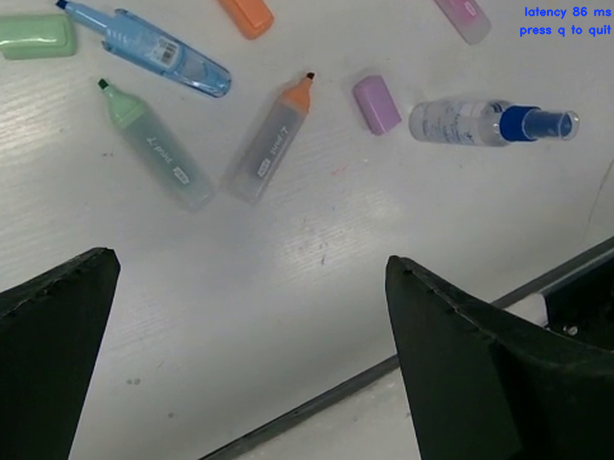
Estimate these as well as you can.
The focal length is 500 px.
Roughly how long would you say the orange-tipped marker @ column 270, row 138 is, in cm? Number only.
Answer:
10.1
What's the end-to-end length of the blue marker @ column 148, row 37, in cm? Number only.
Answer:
11.5
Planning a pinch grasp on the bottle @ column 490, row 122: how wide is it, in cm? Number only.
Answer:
3.0
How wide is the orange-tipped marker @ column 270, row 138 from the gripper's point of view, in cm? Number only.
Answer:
2.4
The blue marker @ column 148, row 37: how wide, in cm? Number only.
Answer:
2.7
